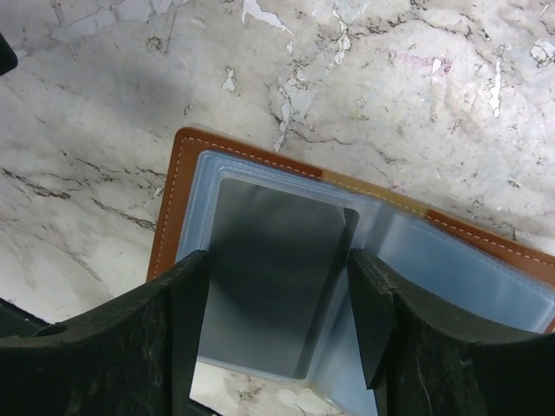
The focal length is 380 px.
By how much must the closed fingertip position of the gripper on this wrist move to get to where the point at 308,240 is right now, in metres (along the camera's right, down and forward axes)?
(0.012, -0.006, 0.002)

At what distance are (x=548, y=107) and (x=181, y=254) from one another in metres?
0.152

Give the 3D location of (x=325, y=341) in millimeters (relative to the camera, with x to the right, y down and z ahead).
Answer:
(22, 60, 169)

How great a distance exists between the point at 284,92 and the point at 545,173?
102 mm

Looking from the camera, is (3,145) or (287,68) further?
(3,145)

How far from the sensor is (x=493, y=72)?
4.98 inches

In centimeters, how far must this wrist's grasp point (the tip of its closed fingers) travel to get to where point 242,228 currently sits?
1.9

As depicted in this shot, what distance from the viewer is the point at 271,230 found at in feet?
0.498

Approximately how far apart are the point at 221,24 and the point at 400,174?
8.6cm

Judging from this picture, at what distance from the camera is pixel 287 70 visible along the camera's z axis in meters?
0.136

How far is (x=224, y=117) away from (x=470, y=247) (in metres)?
0.107

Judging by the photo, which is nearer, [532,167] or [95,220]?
[532,167]

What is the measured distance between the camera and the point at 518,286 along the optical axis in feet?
0.448

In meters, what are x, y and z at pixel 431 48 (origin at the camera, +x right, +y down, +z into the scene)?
(0.053, -0.055, 0.127)

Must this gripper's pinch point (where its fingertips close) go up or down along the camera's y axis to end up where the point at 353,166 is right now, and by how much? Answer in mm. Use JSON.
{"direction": "up", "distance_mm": 35}

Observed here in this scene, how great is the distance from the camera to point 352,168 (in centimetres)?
14.5

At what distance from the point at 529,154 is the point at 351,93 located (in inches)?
2.75

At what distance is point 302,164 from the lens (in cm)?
14.6

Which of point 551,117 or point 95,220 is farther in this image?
point 95,220

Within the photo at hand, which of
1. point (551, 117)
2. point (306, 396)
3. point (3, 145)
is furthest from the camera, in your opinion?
point (306, 396)

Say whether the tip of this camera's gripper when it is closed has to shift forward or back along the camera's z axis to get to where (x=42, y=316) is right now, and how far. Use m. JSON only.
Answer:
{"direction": "forward", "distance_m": 0.042}

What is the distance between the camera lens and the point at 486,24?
0.122 metres

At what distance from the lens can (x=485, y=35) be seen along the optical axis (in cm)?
12.3

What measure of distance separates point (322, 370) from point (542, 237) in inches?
4.40

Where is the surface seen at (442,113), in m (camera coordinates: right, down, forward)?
(0.060, -0.035, 0.133)

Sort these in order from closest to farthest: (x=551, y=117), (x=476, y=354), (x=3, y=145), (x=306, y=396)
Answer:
(x=476, y=354), (x=551, y=117), (x=3, y=145), (x=306, y=396)

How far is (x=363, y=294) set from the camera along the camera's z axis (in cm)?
12.1
